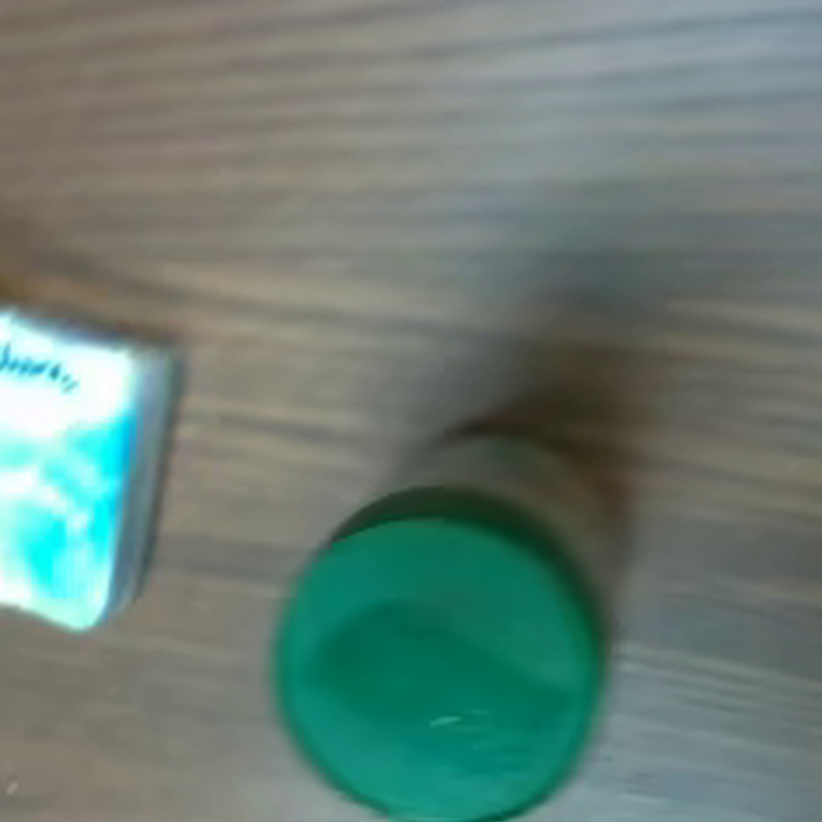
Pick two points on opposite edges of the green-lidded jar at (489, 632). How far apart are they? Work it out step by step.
True span ≈ 6.2 cm
Edge pixels: (283, 613), (607, 643)
Span in the image = √((607 - 283)² + (643 - 613)²) = 325 px
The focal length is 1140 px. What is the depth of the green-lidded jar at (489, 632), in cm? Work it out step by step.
Distance = focal length × true span / span in the image = 1140 × 6.2 / 325 = 21.7 cm
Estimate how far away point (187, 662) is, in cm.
32.5
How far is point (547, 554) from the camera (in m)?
0.214
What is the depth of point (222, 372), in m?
0.297
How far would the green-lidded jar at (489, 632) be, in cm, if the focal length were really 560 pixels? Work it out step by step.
Distance = focal length × true span / span in the image = 560 × 6.2 / 325 = 10.7 cm
